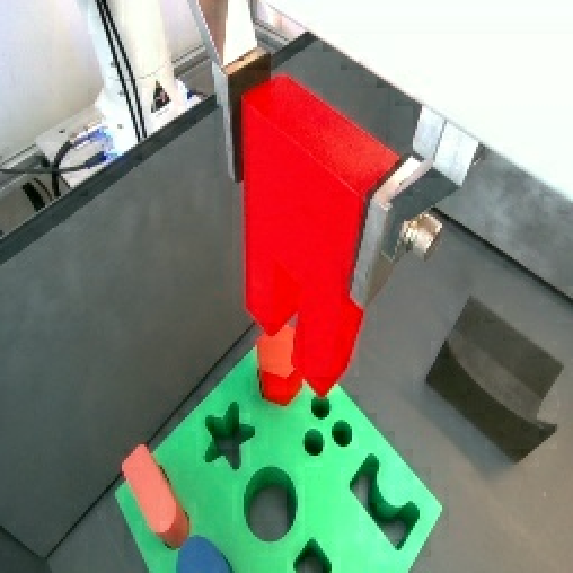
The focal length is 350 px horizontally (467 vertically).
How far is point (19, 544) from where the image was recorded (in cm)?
34.5

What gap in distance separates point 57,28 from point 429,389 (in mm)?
827

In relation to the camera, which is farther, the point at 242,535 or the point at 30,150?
the point at 30,150

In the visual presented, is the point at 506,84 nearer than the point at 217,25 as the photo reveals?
Yes

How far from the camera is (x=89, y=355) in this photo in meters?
0.381

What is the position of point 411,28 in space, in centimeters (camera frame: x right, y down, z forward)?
(2.6, -4.1, 7.4)

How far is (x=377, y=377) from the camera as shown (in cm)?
46.4

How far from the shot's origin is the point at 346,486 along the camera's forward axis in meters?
0.352

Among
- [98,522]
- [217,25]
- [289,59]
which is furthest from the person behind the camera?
[289,59]

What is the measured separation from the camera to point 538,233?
531mm

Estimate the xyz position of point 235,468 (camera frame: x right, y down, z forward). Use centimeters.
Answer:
(-5.8, 15.5, 39.8)

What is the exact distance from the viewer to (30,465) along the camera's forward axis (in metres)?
0.350

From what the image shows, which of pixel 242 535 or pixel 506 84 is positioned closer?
pixel 506 84

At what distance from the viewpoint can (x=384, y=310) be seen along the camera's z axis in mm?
514

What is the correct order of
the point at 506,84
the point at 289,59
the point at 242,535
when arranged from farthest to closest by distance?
the point at 289,59 → the point at 242,535 → the point at 506,84

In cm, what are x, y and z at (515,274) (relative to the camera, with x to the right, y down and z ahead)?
(35.1, -1.4, 54.5)

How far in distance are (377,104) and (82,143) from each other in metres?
0.533

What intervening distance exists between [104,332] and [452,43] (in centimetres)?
40.5

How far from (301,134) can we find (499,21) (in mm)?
73

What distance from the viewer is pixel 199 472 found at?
1.171 feet

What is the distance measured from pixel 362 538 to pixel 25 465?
33.8 cm

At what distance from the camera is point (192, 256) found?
0.446 metres

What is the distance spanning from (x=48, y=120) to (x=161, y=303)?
54.1 cm
